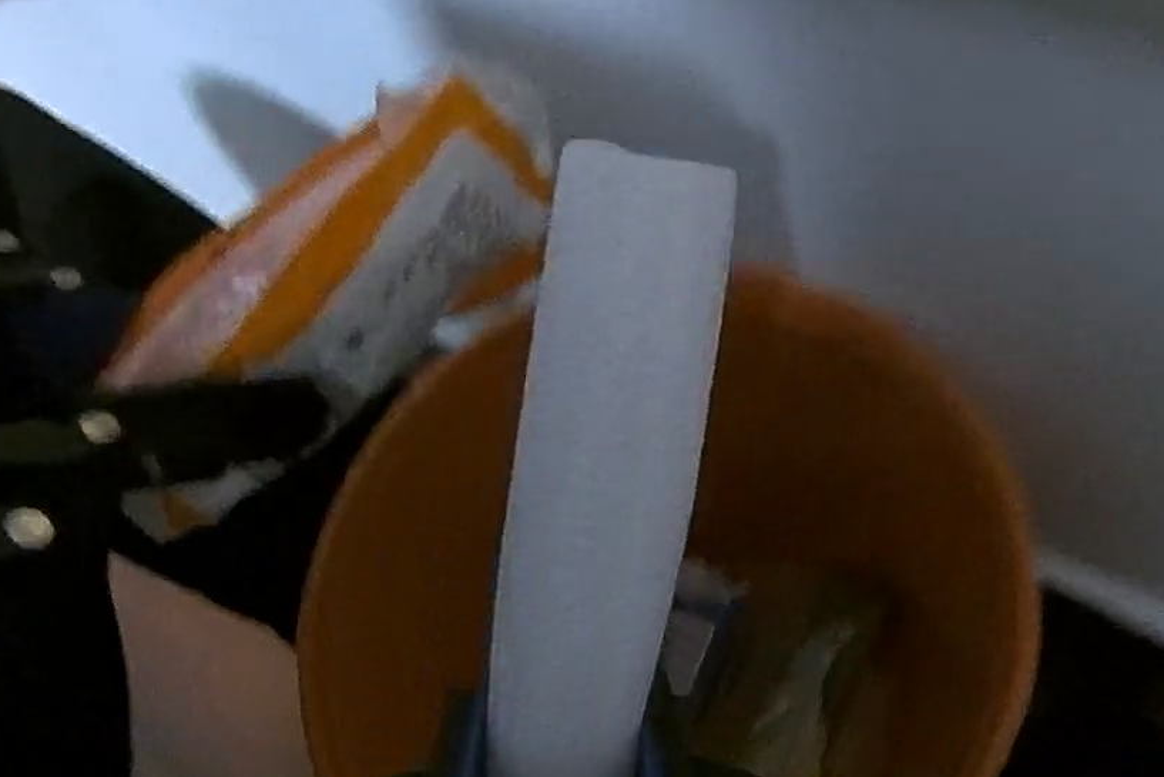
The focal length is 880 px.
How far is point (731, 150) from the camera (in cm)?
23.5
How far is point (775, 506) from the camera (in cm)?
41.0
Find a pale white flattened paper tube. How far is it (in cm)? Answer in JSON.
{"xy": [603, 536], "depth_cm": 10.2}
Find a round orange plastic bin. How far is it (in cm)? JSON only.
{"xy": [966, 508], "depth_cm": 26.4}
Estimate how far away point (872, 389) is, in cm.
28.2
